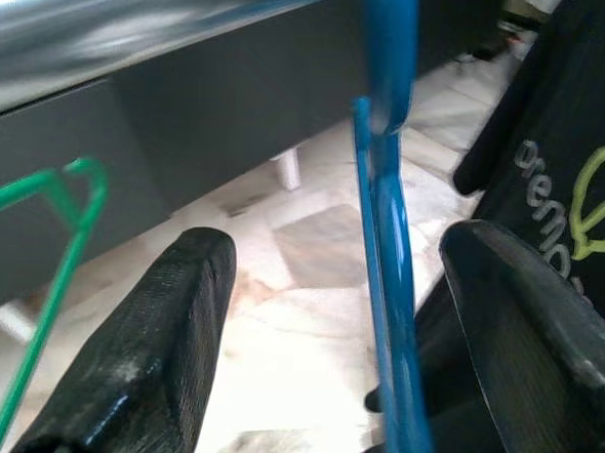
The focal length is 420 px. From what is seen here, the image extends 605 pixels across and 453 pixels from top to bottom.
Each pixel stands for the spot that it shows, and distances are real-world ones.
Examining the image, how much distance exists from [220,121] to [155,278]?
789mm

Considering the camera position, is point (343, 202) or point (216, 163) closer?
point (216, 163)

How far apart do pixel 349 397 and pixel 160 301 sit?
0.83 meters

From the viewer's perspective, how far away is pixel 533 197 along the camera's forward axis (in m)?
0.39

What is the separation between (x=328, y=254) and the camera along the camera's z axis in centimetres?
103.9

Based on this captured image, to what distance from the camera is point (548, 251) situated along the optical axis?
1.194 ft

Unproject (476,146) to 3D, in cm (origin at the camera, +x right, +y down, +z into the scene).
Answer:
(22.9, -10.6, 54.1)

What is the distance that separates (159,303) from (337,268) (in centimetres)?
95.7

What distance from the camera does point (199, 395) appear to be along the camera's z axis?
7.2 centimetres

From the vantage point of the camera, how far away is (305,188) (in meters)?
1.20

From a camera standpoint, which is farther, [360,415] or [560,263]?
[360,415]

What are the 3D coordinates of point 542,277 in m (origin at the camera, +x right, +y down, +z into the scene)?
(0.041, 0.009, 0.070)

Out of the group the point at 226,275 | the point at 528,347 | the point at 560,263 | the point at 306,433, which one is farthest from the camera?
the point at 306,433

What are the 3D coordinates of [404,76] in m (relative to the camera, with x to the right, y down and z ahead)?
(0.021, -0.031, 0.085)

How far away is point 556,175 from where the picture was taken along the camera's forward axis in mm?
364

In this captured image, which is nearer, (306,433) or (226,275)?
(226,275)

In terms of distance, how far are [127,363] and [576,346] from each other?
63 millimetres

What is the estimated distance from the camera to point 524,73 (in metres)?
0.44

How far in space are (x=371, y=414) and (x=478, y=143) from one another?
1.782 ft

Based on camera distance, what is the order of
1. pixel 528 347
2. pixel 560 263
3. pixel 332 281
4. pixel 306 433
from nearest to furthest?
pixel 528 347
pixel 560 263
pixel 306 433
pixel 332 281

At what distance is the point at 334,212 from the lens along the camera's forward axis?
3.692 ft

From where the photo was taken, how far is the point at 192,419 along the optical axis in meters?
0.07

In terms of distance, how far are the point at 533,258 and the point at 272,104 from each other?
84.1cm
